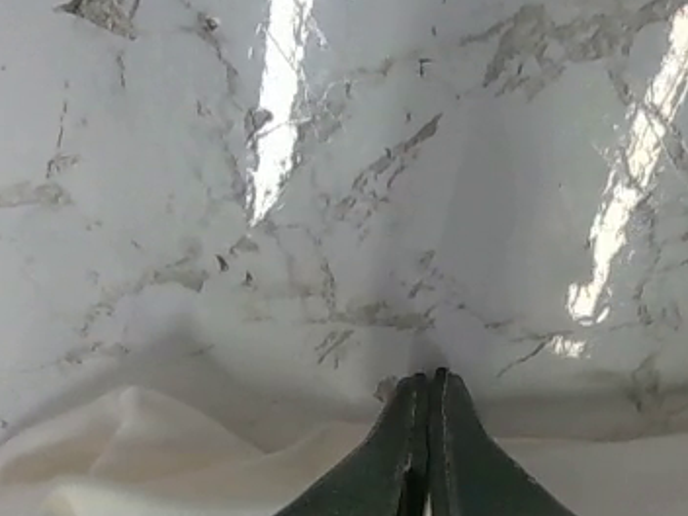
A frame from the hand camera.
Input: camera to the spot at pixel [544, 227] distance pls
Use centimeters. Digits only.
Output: 12.9
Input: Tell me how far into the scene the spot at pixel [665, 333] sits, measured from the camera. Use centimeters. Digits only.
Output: 13.6
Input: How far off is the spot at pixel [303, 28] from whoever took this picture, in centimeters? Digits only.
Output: 12.0
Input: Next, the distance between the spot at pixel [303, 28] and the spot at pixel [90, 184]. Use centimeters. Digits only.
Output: 4.7
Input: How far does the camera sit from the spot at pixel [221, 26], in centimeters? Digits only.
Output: 12.2
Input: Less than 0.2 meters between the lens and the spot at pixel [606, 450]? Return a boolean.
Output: true
